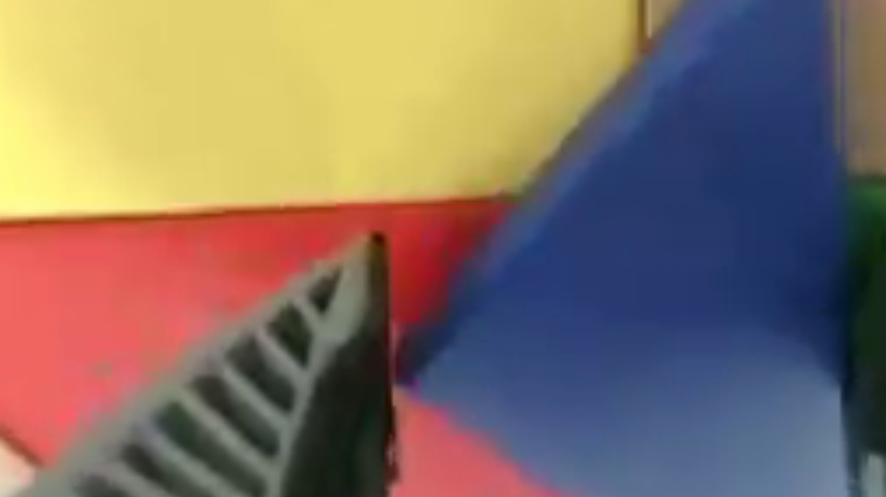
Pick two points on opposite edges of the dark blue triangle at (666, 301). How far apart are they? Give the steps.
True size ~ 3.0 cm
Endpoints: (435, 316), (844, 291)
Apparent size = sqrt((844 - 435)**2 + (316 - 291)**2) = 410 px
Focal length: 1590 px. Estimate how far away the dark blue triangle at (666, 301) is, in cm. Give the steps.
Distance = focal length * true size / apparent size = 1590 * 3.0 / 410 = 11.6 cm
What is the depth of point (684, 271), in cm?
11.3
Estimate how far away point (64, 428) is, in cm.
12.4
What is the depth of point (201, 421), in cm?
10.0
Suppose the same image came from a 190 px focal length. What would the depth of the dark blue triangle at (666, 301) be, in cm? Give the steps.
Distance = focal length * true size / apparent size = 190 * 3.0 / 410 = 1.4 cm
